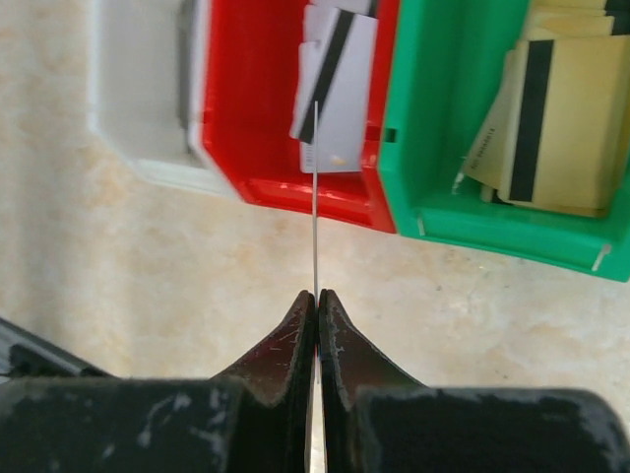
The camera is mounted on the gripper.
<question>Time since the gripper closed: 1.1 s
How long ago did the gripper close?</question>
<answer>1.1 s ago</answer>
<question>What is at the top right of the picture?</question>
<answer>It is a green bin with yellowish cards that have dark stripes.</answer>
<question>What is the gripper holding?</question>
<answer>It is holding something thin and pale that looks like a narrow line from this view.</answer>
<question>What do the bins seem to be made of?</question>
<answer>They seem to be made of plastic.</answer>
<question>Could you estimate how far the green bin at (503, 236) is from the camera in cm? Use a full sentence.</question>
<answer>The camera sees the green bin at (503, 236) at a depth of 22.0 cm.</answer>
